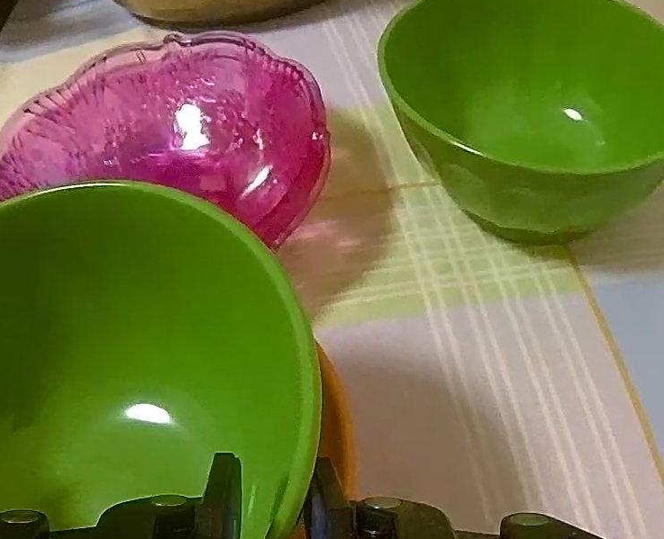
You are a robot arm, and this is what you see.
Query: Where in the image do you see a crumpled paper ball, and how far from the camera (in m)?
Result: not in frame
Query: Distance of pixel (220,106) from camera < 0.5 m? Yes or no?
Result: yes
